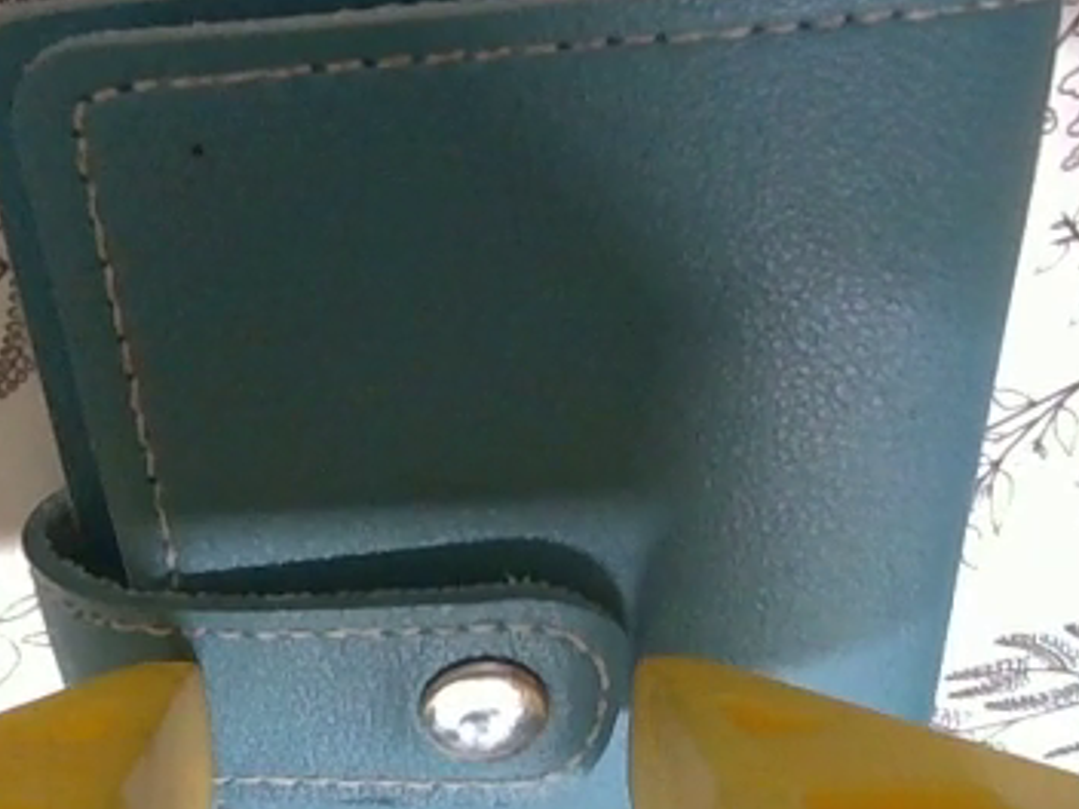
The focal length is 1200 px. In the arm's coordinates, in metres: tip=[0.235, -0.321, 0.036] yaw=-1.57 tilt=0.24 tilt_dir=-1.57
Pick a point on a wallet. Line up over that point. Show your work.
Wallet: pixel (544, 243)
Where the gripper would land: (422, 711)
Error right in the image ≈ 0.009 m
Error up in the image ≈ 0.040 m
Image right, in the arm's axes = (cos(yaw), sin(yaw)) = (cos(-1.57), sin(-1.57)) = (0.001, -1.000)
Image up, in the arm's axes = (-sin(yaw), cos(yaw)) = (1.000, 0.001)
Move = error right × image right + error up × image up = 0.009 × (0.001, -1.000) + 0.040 × (1.000, 0.001) = (0.040, -0.009) m
Target = tip + move = (0.235, -0.321) + (0.040, -0.009) = (0.275, -0.330) m
Length of the move = √(0.040² + (-0.009)²) = 0.041 m
Already lined up (within 0.02 m)? 0.041 ≥ 0.02, so no
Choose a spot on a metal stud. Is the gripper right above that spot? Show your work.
Metal stud: pixel (479, 709)
Where the gripper would land: (422, 711)
Error right in the image ≈ 0.004 m
Error up in the image ≈ 0.003 m
Image right, in the arm's axes = (cos(yaw), sin(yaw)) = (cos(-1.57), sin(-1.57)) = (0.001, -1.000)
Image up, in the arm's axes = (-sin(yaw), cos(yaw)) = (1.000, 0.001)
Move = error right × image right + error up × image up = 0.004 × (0.001, -1.000) + 0.003 × (1.000, 0.001) = (0.003, -0.004) m
Target = tip + move = (0.235, -0.321) + (0.003, -0.004) = (0.238, -0.325) m
Length of the move = √(0.003² + (-0.004)²) = 0.005 m
Lined up (within 0.02 m)? 0.005 < 0.02, so yes
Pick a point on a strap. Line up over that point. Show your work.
Strap: pixel (329, 617)
Where the gripper would land: (422, 711)
Error right in the image ≈ -0.007 m
Error up in the image ≈ 0.011 m
Image right, in the arm's axes = (cos(yaw), sin(yaw)) = (cos(-1.57), sin(-1.57)) = (0.001, -1.000)
Image up, in the arm's axes = (-sin(yaw), cos(yaw)) = (1.000, 0.001)
Move = error right × image right + error up × image up = -0.007 × (0.001, -1.000) + 0.011 × (1.000, 0.001) = (0.011, 0.007) m
Target = tip + move = (0.235, -0.321) + (0.011, 0.007) = (0.246, -0.314) m
Length of the move = √(0.011² + 0.007²) = 0.013 m
Already lined up (within 0.02 m)? 0.013 < 0.02, so yes
